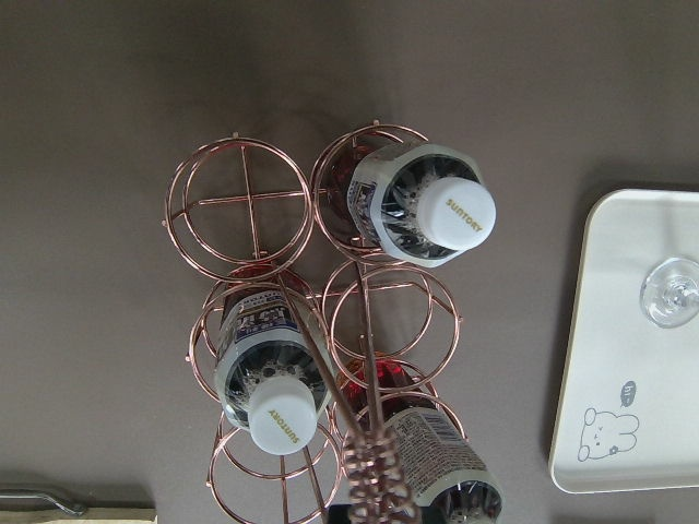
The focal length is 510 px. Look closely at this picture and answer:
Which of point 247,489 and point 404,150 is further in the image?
point 247,489

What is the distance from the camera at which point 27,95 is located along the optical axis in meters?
0.374

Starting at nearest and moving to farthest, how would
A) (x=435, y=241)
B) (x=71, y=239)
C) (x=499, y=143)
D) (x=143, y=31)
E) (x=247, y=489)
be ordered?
(x=435, y=241), (x=143, y=31), (x=71, y=239), (x=499, y=143), (x=247, y=489)

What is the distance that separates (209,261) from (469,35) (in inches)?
10.99

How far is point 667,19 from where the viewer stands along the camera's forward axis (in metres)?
0.427

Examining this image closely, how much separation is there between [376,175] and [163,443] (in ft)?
1.055

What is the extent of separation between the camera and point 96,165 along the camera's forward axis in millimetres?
391

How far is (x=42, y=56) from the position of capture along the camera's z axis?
14.54 inches

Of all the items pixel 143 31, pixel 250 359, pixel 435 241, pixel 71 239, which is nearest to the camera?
pixel 435 241

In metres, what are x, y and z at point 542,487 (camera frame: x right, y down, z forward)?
(0.196, 0.227, 0.518)

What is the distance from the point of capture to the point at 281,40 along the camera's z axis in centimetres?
38.9

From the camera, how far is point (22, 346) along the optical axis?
41.4 centimetres

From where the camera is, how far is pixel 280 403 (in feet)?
0.792

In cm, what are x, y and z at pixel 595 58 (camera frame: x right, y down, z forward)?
(20.6, -17.4, 42.6)

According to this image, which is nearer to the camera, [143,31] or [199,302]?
[143,31]

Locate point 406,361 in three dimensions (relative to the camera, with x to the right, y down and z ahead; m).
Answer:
(0.052, 0.089, 0.464)

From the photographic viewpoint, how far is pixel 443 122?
0.421 m

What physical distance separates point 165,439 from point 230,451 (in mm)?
58

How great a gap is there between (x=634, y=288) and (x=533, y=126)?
0.186m

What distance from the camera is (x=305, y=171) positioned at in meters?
0.414

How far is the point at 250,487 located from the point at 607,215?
16.17 inches

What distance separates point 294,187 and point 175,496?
0.301 metres

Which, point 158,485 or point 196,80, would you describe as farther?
point 158,485
